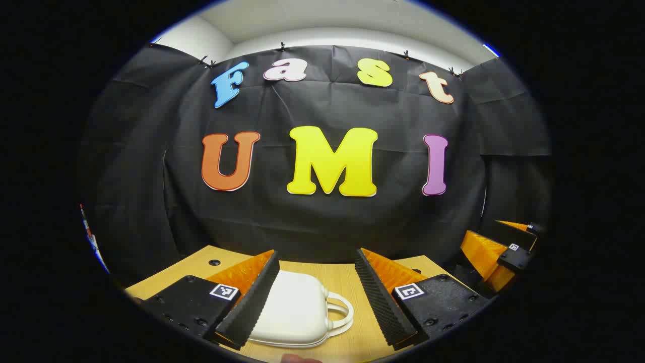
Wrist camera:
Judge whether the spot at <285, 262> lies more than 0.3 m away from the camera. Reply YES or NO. YES
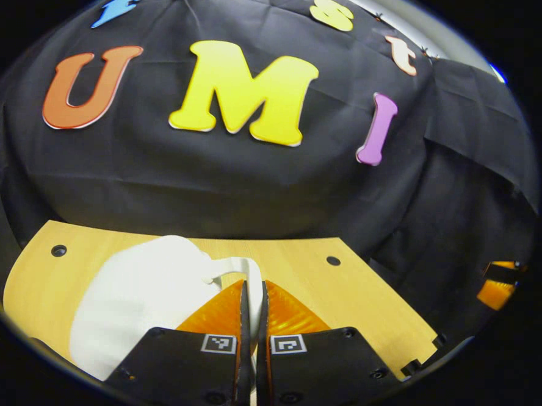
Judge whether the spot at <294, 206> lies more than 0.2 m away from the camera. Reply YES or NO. YES
